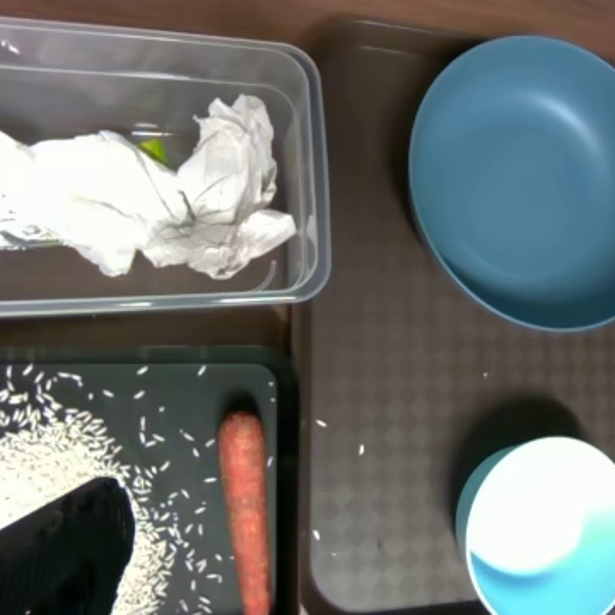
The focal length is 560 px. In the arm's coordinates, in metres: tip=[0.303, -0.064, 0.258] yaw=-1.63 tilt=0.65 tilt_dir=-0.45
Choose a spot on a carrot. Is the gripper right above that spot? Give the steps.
Carrot: at (243, 458)
Spot straight below the gripper: (262, 420)
Offset right in the image ~ -0.011 m
Offset up in the image ~ -0.021 m
Image right, in the arm's axes = (cos(yaw), sin(yaw)) = (cos(-1.63), sin(-1.63)) = (-0.059, -0.998)
Image up, in the arm's axes = (-sin(yaw), cos(yaw)) = (0.998, -0.059)
Move = offset right * image right + offset up * image up = -0.011 * (-0.059, -0.998) + (-0.021) * (0.998, -0.059) = (-0.020, 0.012) m
Target = tip + move = (0.303, -0.064) + (-0.020, 0.012) = (0.283, -0.052) m
Length of the move = sqrt((-0.020)**2 + 0.012**2) = 0.023 m
Lined up (within 0.02 m)? 0.023 >= 0.02, so no
